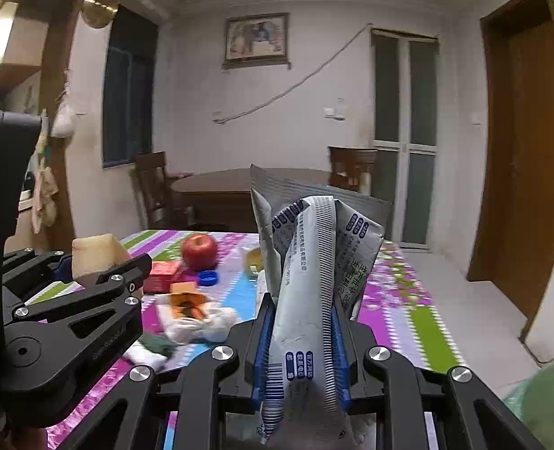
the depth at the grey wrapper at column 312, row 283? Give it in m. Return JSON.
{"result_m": 0.10}
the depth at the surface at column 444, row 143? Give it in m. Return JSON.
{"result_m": 2.15}
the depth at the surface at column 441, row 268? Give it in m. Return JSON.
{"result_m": 2.12}
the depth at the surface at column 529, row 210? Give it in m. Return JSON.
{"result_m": 1.31}
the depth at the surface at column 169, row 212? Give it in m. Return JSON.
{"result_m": 2.28}
